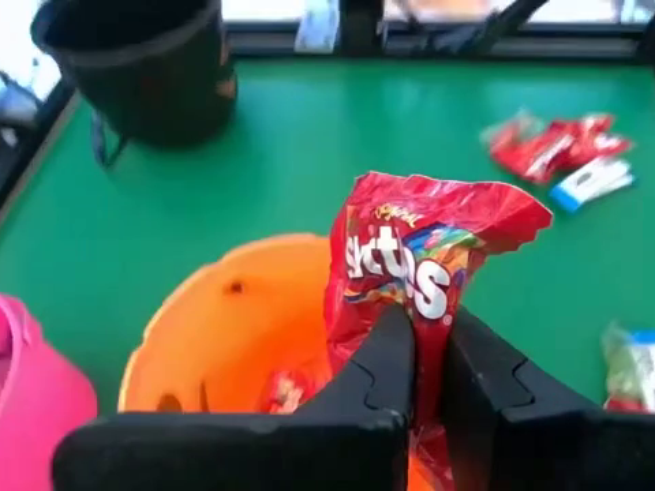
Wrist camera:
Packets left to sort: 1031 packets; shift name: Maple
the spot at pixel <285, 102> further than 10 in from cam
Yes.
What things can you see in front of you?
I can see a red Skittles packet in my gripper, orange, pink and black buckets, and some other wrapped items on a green surface.
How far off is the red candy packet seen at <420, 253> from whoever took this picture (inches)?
3.7 in.
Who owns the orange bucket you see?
I can't tell who owns the orange bucket from the photo.
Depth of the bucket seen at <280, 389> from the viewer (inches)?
13.3 in.
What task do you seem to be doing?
Sorting candy packets into buckets
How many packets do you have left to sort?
1031 packets
